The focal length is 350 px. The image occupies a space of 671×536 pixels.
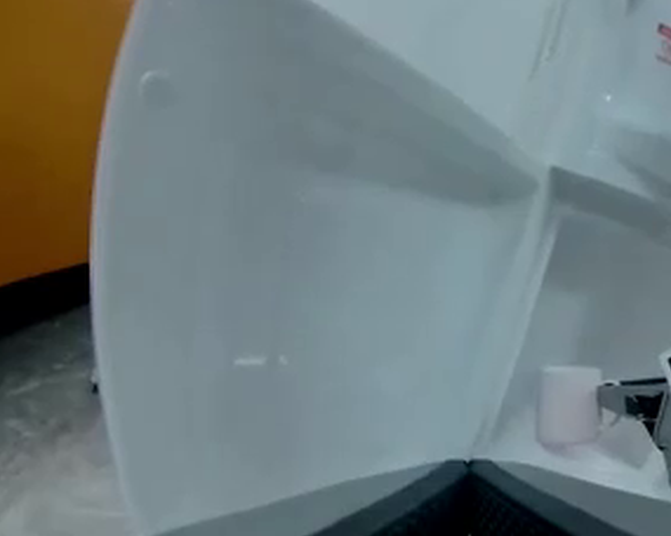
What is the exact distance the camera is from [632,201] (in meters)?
0.236

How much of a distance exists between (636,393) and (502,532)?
12.20 inches

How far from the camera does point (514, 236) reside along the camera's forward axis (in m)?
0.275

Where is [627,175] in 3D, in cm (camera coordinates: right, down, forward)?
(23.3, -8.5, 22.3)

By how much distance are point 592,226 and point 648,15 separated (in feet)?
0.756

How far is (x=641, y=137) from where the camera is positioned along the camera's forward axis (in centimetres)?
20.6

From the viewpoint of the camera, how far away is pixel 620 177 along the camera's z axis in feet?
0.743

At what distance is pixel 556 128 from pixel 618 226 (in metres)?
0.124

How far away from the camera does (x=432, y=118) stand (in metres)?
0.169

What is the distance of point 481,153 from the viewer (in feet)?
0.675

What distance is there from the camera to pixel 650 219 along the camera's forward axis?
0.247 metres

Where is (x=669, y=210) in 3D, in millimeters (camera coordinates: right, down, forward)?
(286, -59, 219)

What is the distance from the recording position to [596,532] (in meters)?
0.047

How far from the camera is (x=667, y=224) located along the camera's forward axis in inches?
9.48

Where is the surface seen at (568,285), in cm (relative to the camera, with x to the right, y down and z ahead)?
(23.1, 1.6, 30.4)

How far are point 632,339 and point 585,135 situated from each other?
0.241 metres

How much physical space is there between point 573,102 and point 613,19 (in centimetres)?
9.7
